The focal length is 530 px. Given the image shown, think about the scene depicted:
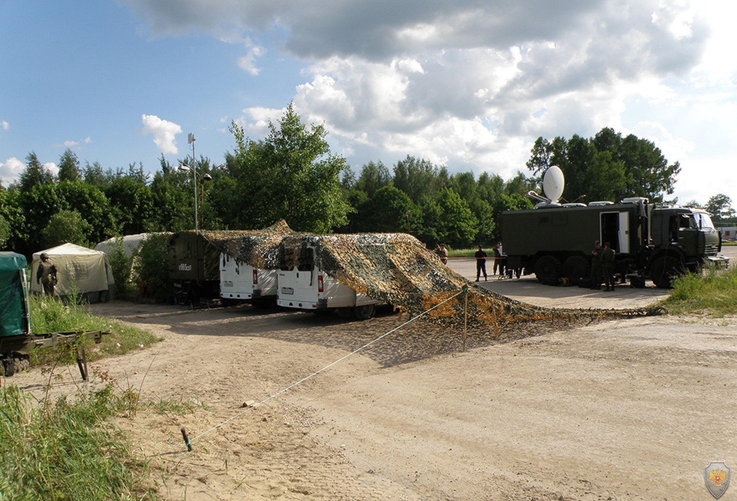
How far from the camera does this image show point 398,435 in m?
5.27

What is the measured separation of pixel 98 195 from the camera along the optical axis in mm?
42781

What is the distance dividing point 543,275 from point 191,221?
1854cm

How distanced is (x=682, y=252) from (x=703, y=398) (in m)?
14.1

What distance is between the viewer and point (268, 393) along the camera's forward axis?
273 inches

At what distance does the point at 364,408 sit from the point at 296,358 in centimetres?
299

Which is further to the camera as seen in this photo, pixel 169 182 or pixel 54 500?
pixel 169 182

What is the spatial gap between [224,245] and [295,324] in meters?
4.09

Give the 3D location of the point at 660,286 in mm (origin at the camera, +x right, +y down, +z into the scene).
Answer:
(10209, 1244, 18594)

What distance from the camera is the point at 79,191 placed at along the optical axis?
42.0 meters

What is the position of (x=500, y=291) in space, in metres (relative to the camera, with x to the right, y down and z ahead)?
(4.70, 1.47, 18.98)

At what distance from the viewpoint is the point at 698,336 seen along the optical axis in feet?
30.2

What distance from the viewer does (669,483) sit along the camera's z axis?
3979mm

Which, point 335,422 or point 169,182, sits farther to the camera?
point 169,182

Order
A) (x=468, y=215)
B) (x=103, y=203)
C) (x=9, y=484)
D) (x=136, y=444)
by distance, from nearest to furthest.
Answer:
(x=9, y=484) < (x=136, y=444) < (x=103, y=203) < (x=468, y=215)

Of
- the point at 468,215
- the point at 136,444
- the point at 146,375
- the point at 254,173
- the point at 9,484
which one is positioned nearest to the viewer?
the point at 9,484

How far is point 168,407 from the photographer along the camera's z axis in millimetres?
5887

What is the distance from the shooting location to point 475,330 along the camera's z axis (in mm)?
10656

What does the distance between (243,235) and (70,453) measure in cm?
1295

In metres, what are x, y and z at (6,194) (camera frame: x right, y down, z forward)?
(-26.97, -4.18, 39.59)

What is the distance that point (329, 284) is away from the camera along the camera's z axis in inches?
485

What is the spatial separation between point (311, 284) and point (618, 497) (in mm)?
9178

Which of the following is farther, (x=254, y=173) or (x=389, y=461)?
(x=254, y=173)
